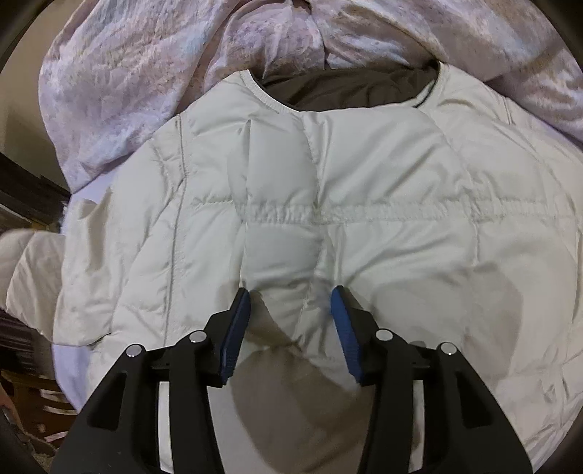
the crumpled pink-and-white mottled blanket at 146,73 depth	0.163 metres
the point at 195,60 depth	0.160 metres
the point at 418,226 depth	0.111 metres
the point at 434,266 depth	0.105 metres
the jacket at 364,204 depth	0.121 metres
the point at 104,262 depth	0.170 metres
